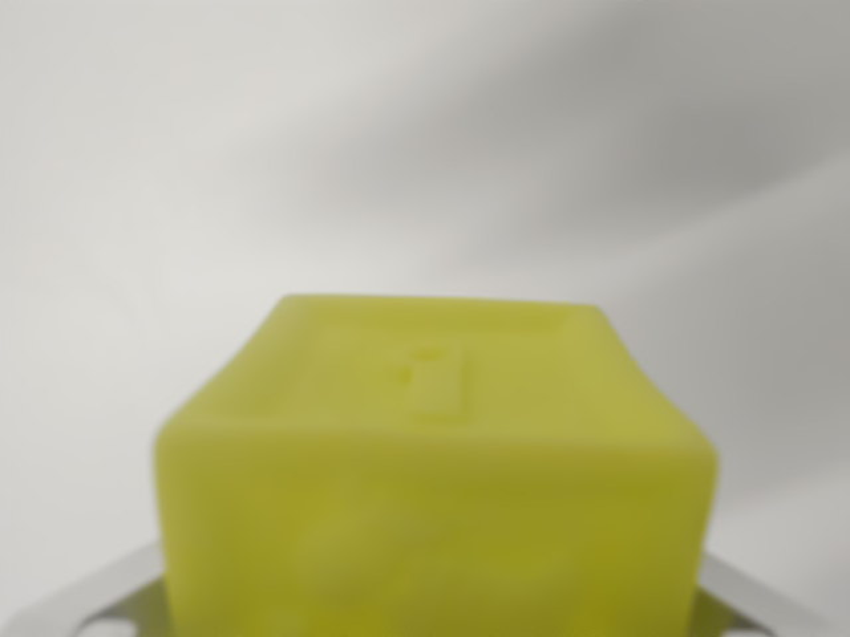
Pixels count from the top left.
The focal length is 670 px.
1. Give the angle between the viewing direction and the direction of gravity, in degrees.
about 17°
